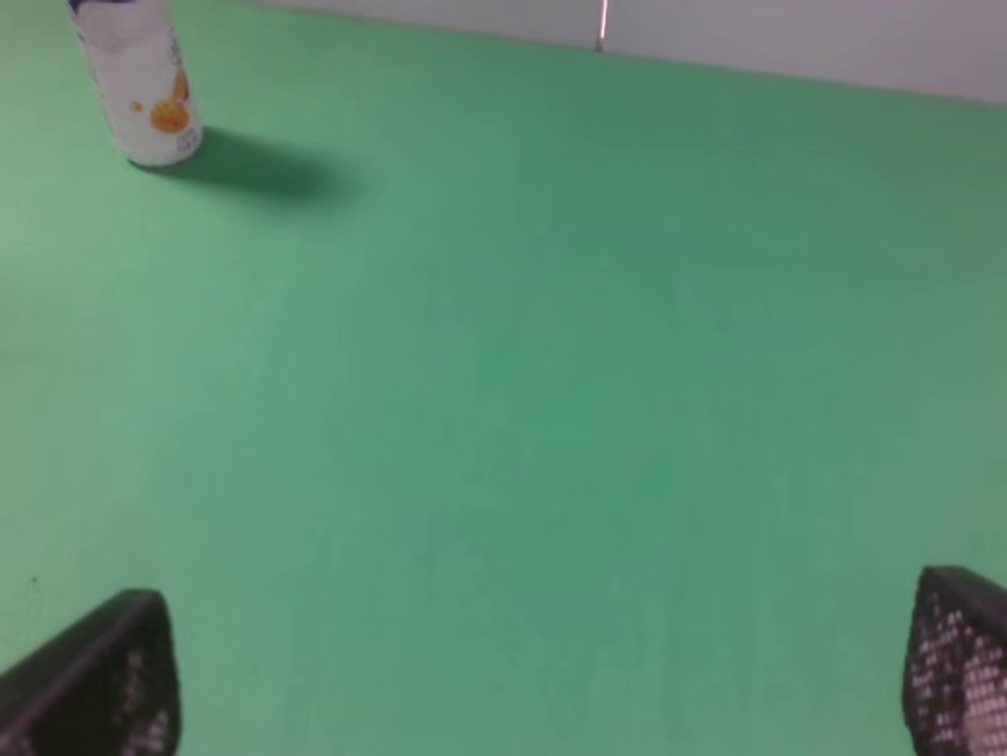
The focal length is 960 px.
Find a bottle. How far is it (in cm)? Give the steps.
Location: (137, 79)
Edges: (98, 89), (183, 65)
Span in the image = √((183 - 98)² + (89 - 65)²) = 88 px
Physical span ≈ 4.6 cm
Distance = focal length · physical span / span in the image = 960 · 4.6 / 88 = 50.2 cm
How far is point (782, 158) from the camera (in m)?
0.58
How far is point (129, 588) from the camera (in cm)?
39.6
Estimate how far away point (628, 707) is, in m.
0.37
